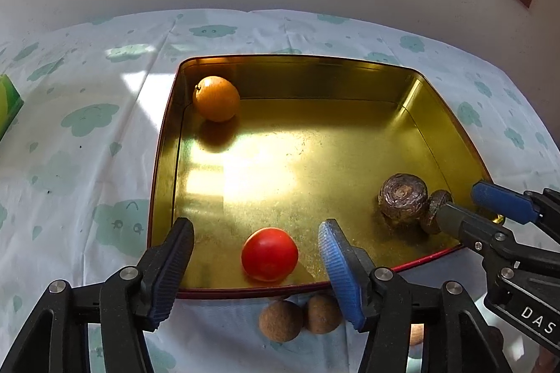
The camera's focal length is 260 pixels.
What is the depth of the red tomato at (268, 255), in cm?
14.1
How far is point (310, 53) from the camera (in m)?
0.31
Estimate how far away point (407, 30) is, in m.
0.51
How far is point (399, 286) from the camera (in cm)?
6.5
